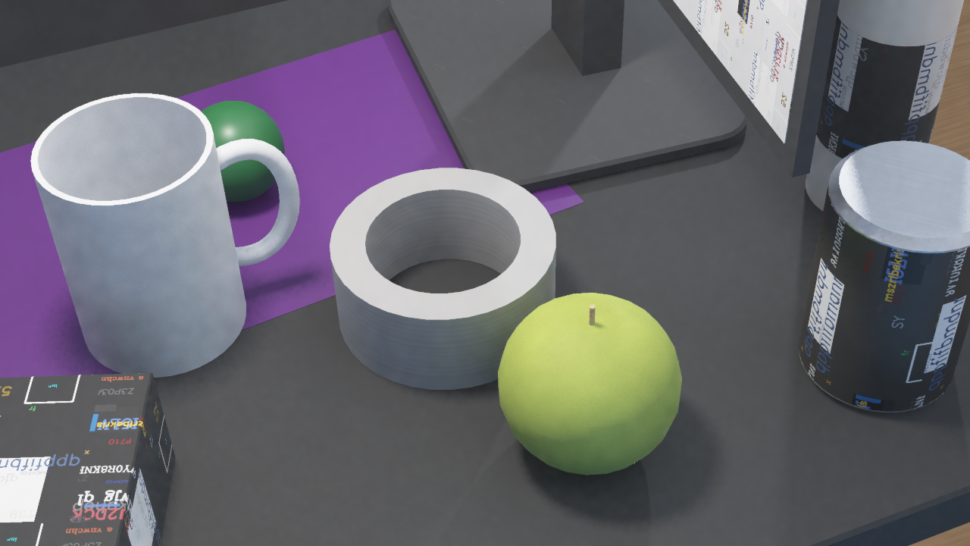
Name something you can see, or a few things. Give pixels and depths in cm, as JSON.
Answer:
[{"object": "mug", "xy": [156, 244], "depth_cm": 64.0}, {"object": "can", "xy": [890, 277], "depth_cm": 60.8}]

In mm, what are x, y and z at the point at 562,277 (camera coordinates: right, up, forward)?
(41, -2, 741)

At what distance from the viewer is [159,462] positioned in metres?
0.62

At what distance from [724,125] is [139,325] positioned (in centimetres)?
35.1

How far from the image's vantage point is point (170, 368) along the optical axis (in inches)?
27.26

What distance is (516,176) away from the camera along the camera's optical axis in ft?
2.58

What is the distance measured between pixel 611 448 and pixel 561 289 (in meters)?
0.15

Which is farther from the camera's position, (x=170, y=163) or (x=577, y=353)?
(x=170, y=163)

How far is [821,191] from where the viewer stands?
2.524ft

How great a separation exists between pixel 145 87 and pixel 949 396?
503 millimetres

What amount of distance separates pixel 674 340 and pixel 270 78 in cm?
32.3

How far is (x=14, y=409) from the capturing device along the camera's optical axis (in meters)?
0.60

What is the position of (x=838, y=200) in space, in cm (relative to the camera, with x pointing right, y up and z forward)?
(15.3, 3.1, 61.6)

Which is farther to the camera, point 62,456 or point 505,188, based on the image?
point 505,188

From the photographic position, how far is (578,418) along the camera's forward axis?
23.54 inches

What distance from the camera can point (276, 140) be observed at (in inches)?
30.28

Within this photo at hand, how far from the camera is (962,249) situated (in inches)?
23.46

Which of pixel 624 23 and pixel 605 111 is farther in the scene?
pixel 624 23
